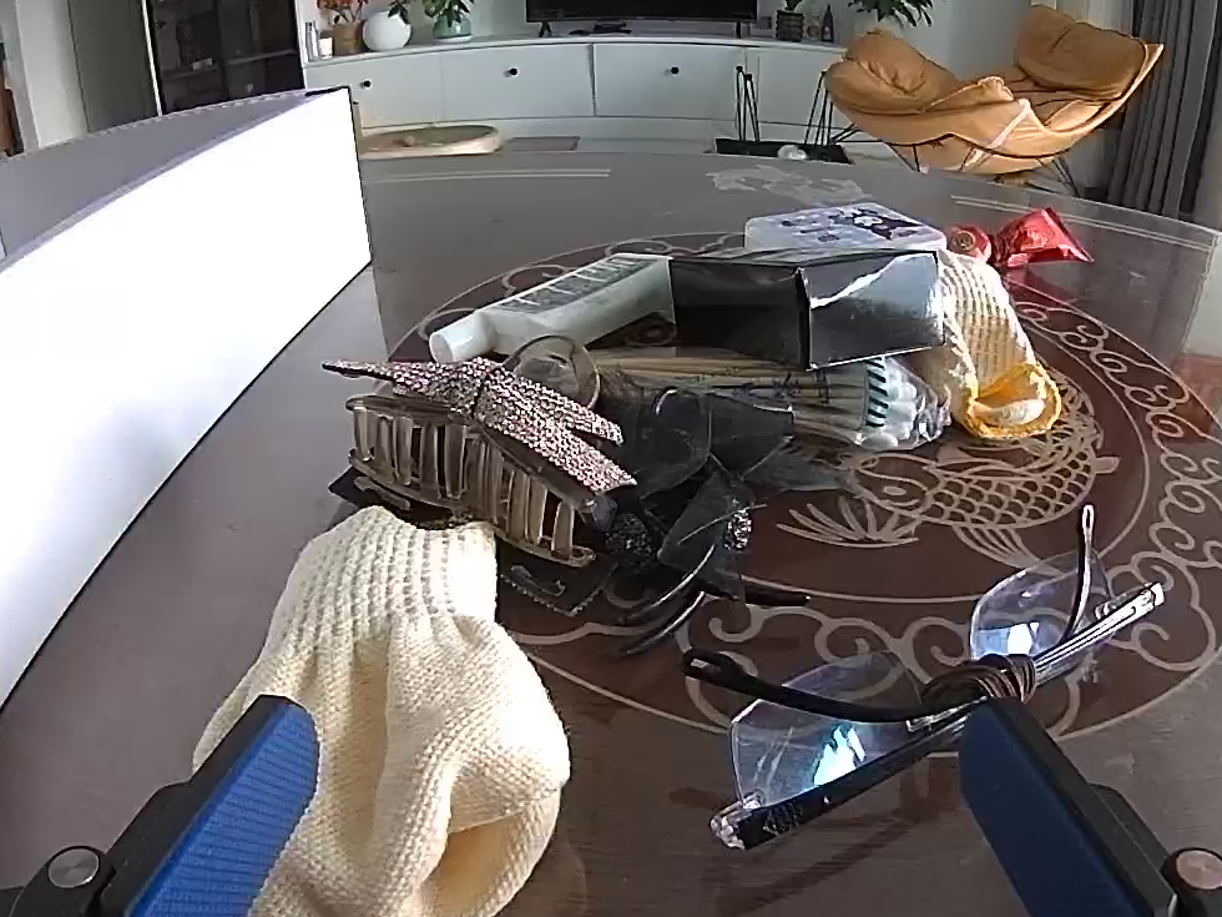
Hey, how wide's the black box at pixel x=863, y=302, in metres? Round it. about 0.03m
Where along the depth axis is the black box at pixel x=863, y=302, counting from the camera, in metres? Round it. about 0.23m
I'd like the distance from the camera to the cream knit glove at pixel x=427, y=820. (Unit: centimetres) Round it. about 11cm
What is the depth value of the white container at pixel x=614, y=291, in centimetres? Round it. about 30cm
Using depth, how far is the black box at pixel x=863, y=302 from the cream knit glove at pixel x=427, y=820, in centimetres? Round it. about 20cm
